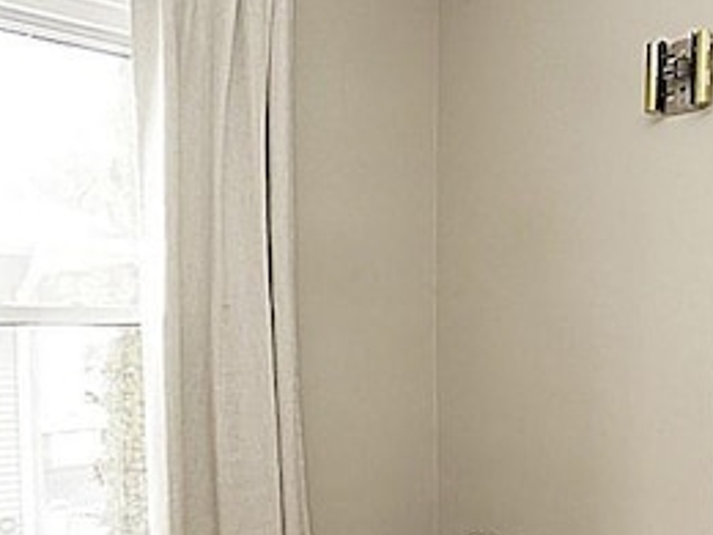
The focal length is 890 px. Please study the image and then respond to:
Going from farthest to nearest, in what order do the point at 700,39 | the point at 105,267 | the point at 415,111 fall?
the point at 415,111 > the point at 105,267 > the point at 700,39

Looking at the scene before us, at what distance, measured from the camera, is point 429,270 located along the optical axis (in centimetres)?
301

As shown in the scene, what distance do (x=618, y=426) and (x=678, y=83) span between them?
0.90 meters

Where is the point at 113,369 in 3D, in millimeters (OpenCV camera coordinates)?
(-615, 278, 2505)

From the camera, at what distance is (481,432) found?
2798 millimetres

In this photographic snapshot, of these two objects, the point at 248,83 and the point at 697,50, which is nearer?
the point at 697,50

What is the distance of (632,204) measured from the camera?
2313mm

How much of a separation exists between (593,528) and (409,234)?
113 cm

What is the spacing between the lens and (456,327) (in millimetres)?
2919

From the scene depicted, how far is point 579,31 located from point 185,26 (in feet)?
3.39

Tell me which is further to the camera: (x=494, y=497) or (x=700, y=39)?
(x=494, y=497)

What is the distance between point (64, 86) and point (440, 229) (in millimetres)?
1150

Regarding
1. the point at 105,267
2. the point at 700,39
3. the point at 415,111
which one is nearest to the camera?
the point at 700,39

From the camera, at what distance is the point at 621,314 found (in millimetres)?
2327

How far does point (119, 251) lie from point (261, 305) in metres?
0.38

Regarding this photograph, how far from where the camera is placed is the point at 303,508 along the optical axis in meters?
2.56

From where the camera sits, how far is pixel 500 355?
8.96ft

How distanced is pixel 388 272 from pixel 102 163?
0.87 m

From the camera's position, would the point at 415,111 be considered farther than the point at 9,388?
Yes

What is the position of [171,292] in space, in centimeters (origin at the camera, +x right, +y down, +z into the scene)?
(-44, 7, 238)

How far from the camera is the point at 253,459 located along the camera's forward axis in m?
2.46

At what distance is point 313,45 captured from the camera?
9.20 ft

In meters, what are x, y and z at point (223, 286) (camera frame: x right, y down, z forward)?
(-0.33, 0.06, 2.47)
